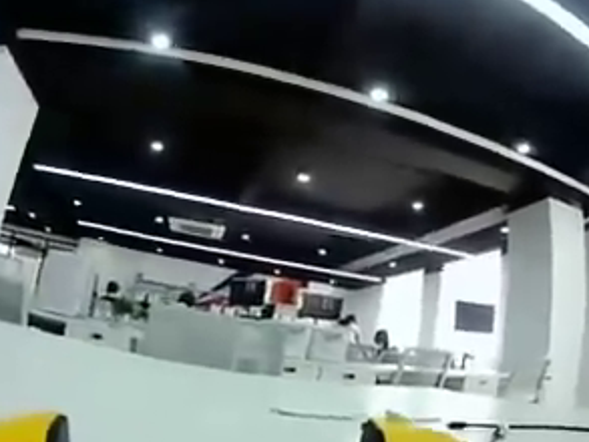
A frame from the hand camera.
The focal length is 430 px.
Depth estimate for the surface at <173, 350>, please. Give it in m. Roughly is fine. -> 1.24 m
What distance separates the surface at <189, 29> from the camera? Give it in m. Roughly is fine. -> 2.79 m
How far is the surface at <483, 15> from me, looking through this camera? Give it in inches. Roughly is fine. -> 94 in
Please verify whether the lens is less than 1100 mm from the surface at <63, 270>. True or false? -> False
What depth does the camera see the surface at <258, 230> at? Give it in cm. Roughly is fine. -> 563 cm
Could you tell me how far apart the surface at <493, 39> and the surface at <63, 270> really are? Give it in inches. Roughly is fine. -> 128 in
